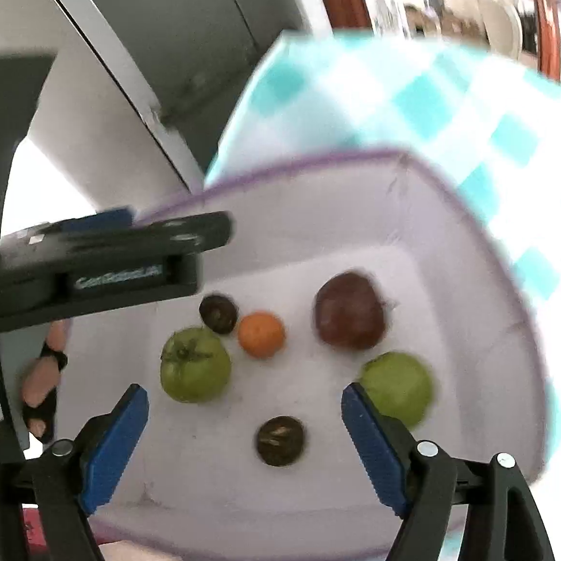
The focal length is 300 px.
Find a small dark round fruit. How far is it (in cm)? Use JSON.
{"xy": [280, 441], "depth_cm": 21.0}
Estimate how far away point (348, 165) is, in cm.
21.9
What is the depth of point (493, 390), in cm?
14.2
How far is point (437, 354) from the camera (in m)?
0.22
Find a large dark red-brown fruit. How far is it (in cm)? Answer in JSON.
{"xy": [349, 316], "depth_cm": 20.7}
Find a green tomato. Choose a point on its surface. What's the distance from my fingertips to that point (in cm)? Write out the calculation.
Where the fingertips would meet: pixel (247, 392), depth ~ 12.9 cm
Green tomato: pixel (196, 366), depth ~ 24.3 cm
Forward = object depth - fingertip depth = 24.3 - 12.9 = 11.4 cm
Right of the fingertips ~ -4.2 cm
Down from the fingertips ~ 1.0 cm
Straight-line distance = sqrt(forward**2 + right**2 + down**2) = sqrt(11.4**2 + (-4.2)**2 + 1.0**2) = 12.2 cm
